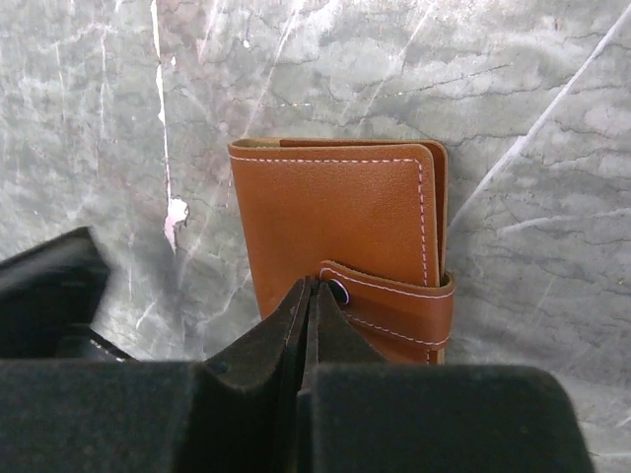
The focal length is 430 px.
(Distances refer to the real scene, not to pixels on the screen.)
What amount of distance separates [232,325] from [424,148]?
0.127 metres

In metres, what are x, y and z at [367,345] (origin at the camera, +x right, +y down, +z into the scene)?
(0.011, 0.022, 0.088)

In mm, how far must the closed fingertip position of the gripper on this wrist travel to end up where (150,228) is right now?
86

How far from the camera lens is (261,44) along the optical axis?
12.4 centimetres

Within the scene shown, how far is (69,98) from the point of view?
18.0cm

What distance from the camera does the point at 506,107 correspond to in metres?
0.098

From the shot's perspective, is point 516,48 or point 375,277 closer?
point 516,48

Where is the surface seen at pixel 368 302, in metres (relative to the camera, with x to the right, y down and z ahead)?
(0.016, 0.019, 0.125)

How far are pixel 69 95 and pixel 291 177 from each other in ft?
0.392

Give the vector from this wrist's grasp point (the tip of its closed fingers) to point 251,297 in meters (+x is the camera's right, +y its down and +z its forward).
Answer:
(-0.025, 0.007, 0.027)

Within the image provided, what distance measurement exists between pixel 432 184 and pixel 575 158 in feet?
0.107

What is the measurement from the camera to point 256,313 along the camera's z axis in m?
0.180

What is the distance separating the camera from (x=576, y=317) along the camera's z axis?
0.364 ft

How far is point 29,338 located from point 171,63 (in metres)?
0.127

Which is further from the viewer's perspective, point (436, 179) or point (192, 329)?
point (192, 329)

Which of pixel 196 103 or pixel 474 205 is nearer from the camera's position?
pixel 474 205

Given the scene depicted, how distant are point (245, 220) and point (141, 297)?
0.358ft

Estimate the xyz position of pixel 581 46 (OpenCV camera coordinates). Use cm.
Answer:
(5.5, -3.9, 8.6)

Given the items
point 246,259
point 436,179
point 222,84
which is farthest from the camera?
point 246,259

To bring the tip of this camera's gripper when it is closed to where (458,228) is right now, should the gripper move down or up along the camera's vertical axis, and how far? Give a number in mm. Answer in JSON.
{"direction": "up", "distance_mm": 20}

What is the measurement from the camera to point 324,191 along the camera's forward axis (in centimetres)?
11.7

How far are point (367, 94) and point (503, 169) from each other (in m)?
0.040

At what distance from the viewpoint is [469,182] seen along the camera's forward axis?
4.34 inches

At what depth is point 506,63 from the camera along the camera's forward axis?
0.094m

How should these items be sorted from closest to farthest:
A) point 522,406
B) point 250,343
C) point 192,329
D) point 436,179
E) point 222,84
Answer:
point 522,406
point 250,343
point 436,179
point 222,84
point 192,329

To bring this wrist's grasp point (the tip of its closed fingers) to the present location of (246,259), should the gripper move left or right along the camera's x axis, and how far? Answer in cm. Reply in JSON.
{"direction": "left", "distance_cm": 2.6}

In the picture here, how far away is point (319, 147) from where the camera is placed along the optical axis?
11.4 centimetres
